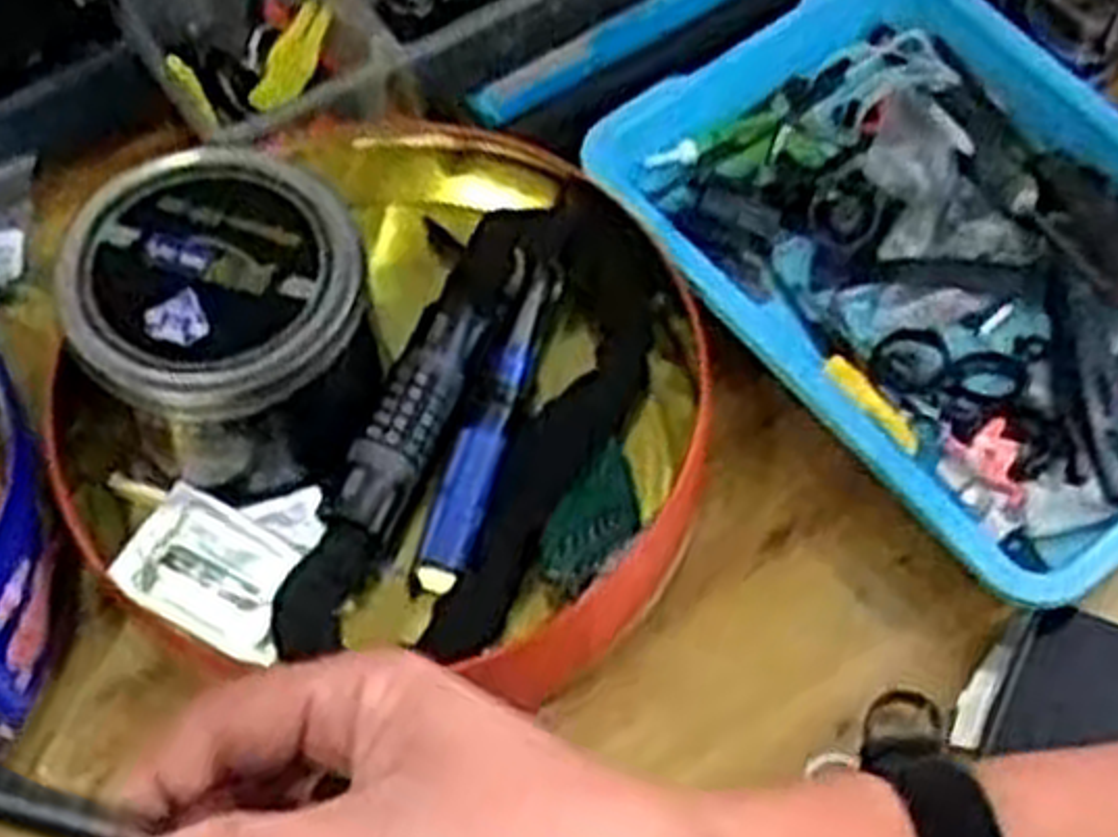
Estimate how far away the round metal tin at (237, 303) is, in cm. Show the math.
Edge pixels: (217, 148), (217, 495)
Physical size ≈ 14.7 cm
Size in pixels = 495 - 148 = 347 px
Focal length ≈ 1640 px
Depth = focal length · physical size / size in pixels = 1640 · 14.7 / 347 = 69.5 cm
